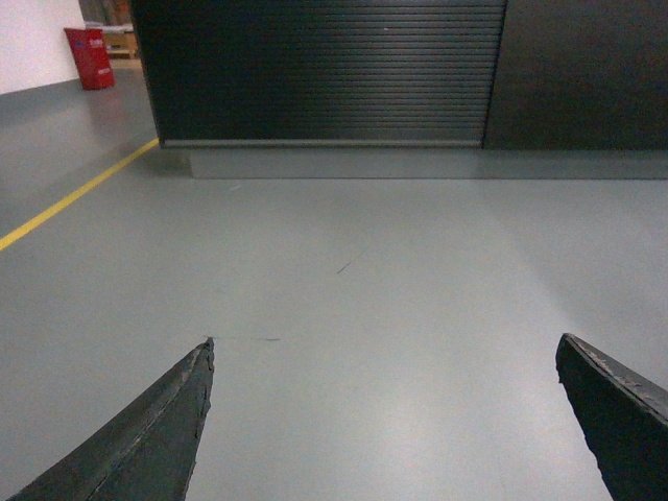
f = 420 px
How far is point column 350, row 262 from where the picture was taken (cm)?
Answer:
123.9
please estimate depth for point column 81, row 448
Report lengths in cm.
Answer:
7.0
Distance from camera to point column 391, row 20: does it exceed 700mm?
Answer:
Yes.
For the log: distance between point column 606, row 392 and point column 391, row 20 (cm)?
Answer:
165.1
